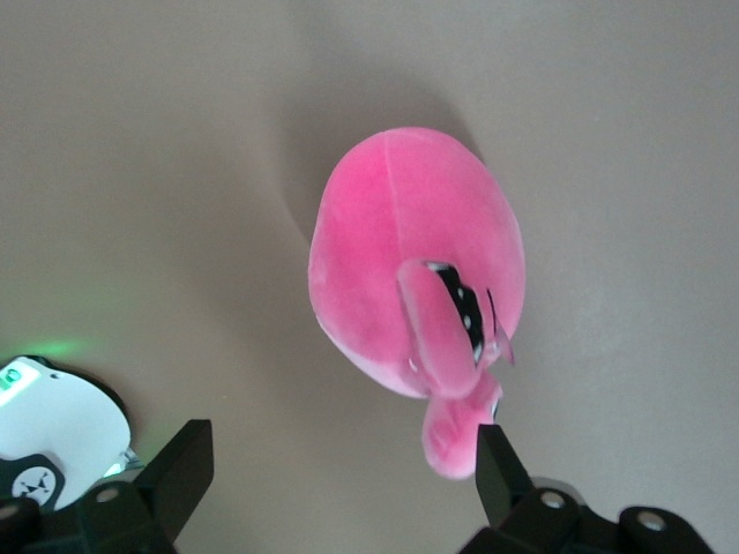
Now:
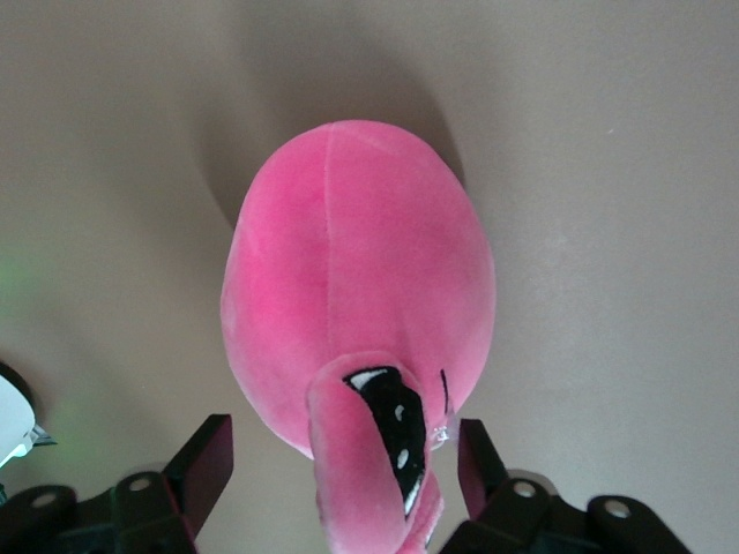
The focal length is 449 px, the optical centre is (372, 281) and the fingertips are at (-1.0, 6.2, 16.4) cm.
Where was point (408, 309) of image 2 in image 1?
[457, 240]
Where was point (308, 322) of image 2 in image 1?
[386, 253]
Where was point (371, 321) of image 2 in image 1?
[434, 247]
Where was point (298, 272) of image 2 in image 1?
[374, 224]
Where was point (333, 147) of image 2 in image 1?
[388, 142]
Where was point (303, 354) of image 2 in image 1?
[384, 276]
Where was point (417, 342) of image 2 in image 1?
[466, 262]
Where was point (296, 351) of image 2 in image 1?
[378, 276]
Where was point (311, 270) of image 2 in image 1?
[383, 221]
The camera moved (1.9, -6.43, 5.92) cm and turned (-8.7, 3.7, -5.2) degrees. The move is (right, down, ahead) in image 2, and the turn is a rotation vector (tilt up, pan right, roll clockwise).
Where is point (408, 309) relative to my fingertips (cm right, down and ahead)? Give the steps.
In image 1: (457, 240)
Lens distortion: small
Without the rotation = (457, 240) rotated by (8.7, -3.7, 5.2) degrees = (436, 177)
Shift in y = 177 - 309 = -132 px
Pixels from centre = 177 - 281 = -104 px
Depth = (focal length * move down - pixels from centre * move ahead) / shift = (449 * (-6.43) - (-104) * 5.92) / (-132) = (-2887.07 - (-615.68)) / (-132) = -2271.39 / (-132) = 17.2 cm
Right of the camera = (x - centre x) * depth / focal length = (408 - 372) * 17.2 / 449 = 1.4 cm
Down from the camera = (y - centre y) * depth / focal length = (309 - 281) * 17.2 / 449 = 1.1 cm
From the fingertips = (right, down, depth) - fingertips = (1.4, 1.1, 17.2) - (-1.0, 6.2, 16.4) = (2.4, -5.1, 0.8) cm
Between the fingers? no
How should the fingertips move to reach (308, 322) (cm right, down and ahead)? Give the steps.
In image 1: (386, 253)
Lens distortion: small
Without the rotation = (386, 253) rotated by (8.7, -3.7, 5.2) degrees = (363, 184)
Shift in y = 184 - 322 = -138 px
Pixels from centre = 184 - 281 = -97 px
Depth = (focal length * move down - pixels from centre * move ahead) / shift = (449 * (-6.43) - (-97) * 5.92) / (-138) = (-2887.07 - (-574.24)) / (-138) = -2312.83 / (-138) = 16.8 cm
Right of the camera = (x - centre x) * depth / focal length = (308 - 372) * 16.8 / 449 = -2.4 cm
Down from the camera = (y - centre y) * depth / focal length = (322 - 281) * 16.8 / 449 = 1.5 cm
From the fingertips = (right, down, depth) - fingertips = (-2.4, 1.5, 16.8) - (-1.0, 6.2, 16.4) = (-1.4, -4.7, 0.4) cm
Between the fingers? no
